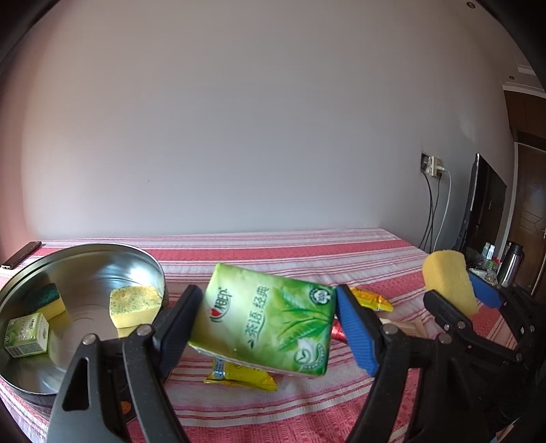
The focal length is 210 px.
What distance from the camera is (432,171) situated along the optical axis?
2.024 feet

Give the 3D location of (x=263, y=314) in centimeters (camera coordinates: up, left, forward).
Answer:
(-3.9, 0.2, 9.4)

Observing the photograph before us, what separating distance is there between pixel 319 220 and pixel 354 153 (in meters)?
0.216

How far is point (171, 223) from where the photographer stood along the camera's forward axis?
0.464m

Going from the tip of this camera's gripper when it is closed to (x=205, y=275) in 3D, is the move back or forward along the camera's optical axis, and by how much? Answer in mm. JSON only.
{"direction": "forward", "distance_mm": 187}

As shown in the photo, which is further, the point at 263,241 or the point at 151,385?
the point at 263,241

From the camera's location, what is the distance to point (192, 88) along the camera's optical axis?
36.6 cm

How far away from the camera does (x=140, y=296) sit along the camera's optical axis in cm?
20.6

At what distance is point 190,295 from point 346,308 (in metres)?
0.076

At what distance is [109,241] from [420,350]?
1.849 ft

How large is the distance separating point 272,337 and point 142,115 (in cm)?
50.6

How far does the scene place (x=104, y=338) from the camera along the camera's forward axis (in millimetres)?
156

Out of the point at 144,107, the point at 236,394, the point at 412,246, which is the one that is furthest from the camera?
the point at 412,246

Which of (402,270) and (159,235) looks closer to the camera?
(402,270)

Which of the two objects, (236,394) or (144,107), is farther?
(144,107)

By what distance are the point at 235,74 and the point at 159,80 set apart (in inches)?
7.02

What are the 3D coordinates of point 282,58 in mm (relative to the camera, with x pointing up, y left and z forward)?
(433, -38, 380)

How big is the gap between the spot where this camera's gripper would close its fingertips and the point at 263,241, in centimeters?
33.3

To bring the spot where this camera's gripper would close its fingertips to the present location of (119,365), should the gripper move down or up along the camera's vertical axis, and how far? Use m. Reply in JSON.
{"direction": "down", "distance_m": 0.019}

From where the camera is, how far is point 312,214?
0.547 m

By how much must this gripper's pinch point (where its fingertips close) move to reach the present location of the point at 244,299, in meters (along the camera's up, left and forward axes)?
(0.002, 0.011, -0.031)

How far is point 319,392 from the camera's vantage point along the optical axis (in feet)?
0.457

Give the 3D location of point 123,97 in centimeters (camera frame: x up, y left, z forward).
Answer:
(31.9, 33.8, 32.5)

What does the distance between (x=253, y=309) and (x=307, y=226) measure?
47.9cm

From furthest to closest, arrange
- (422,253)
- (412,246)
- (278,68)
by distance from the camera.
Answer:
(412,246)
(422,253)
(278,68)

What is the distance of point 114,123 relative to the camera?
0.341 metres

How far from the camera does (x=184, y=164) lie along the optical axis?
42.7 cm
